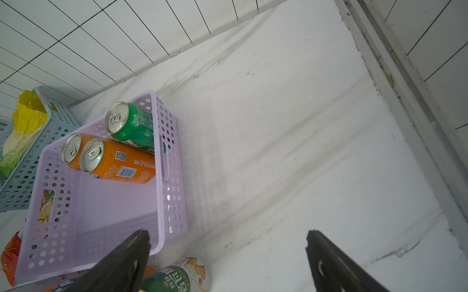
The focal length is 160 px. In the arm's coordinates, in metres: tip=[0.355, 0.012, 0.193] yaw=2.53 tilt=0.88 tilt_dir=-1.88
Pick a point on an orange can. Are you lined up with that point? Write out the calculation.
Orange can: pixel (111, 160)
Spot straight below the gripper: (267, 222)
Offset right in the picture ~ -0.226 m
Offset up in the picture ~ 0.083 m
Picture right, in the arm's axes = (cos(yaw), sin(yaw)) = (cos(2.53), sin(2.53)) = (-0.819, 0.574)
Picture up, in the arm's axes = (-sin(yaw), cos(yaw)) = (-0.574, -0.819)
Move = offset right * picture right + offset up * picture up = -0.226 * (-0.819, 0.574) + 0.083 * (-0.574, -0.819) = (0.137, -0.198) m
New position = tip + move = (0.355, 0.012) + (0.137, -0.198) = (0.492, -0.186) m
Length of the move = sqrt(0.137**2 + (-0.198)**2) = 0.241 m
Lined up (within 0.02 m)? 0.241 >= 0.02, so no
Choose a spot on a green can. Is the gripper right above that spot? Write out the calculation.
Green can: pixel (129, 121)
Spot straight below the gripper: (267, 222)
Offset right in the picture ~ -0.193 m
Offset up in the picture ~ 0.139 m
Picture right, in the arm's axes = (cos(yaw), sin(yaw)) = (cos(2.53), sin(2.53)) = (-0.819, 0.574)
Picture up, in the arm's axes = (-sin(yaw), cos(yaw)) = (-0.574, -0.819)
Move = offset right * picture right + offset up * picture up = -0.193 * (-0.819, 0.574) + 0.139 * (-0.574, -0.819) = (0.078, -0.225) m
New position = tip + move = (0.355, 0.012) + (0.078, -0.225) = (0.433, -0.213) m
Length of the move = sqrt(0.078**2 + (-0.225)**2) = 0.238 m
Lined up (within 0.02 m)? 0.238 >= 0.02, so no
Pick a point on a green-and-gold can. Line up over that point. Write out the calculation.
Green-and-gold can: pixel (186, 276)
Spot straight below the gripper: (267, 222)
Offset right in the picture ~ -0.106 m
Offset up in the picture ~ -0.062 m
Picture right, in the arm's axes = (cos(yaw), sin(yaw)) = (cos(2.53), sin(2.53)) = (-0.819, 0.574)
Picture up, in the arm's axes = (-sin(yaw), cos(yaw)) = (-0.574, -0.819)
Move = offset right * picture right + offset up * picture up = -0.106 * (-0.819, 0.574) + (-0.062) * (-0.574, -0.819) = (0.122, -0.010) m
New position = tip + move = (0.355, 0.012) + (0.122, -0.010) = (0.477, 0.002) m
Length of the move = sqrt(0.122**2 + (-0.010)**2) = 0.122 m
Lined up already (within 0.02 m)? 0.122 >= 0.02, so no
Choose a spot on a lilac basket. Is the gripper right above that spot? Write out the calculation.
Lilac basket: pixel (100, 209)
Spot straight below the gripper: (267, 222)
Offset right in the picture ~ -0.381 m
Offset up in the picture ~ 0.016 m
Picture right, in the arm's axes = (cos(yaw), sin(yaw)) = (cos(2.53), sin(2.53)) = (-0.819, 0.574)
Picture up, in the arm's axes = (-sin(yaw), cos(yaw)) = (-0.574, -0.819)
Move = offset right * picture right + offset up * picture up = -0.381 * (-0.819, 0.574) + 0.016 * (-0.574, -0.819) = (0.303, -0.232) m
New position = tip + move = (0.355, 0.012) + (0.303, -0.232) = (0.658, -0.220) m
Length of the move = sqrt(0.303**2 + (-0.232)**2) = 0.382 m
Lined up (within 0.02 m)? 0.382 >= 0.02, so no
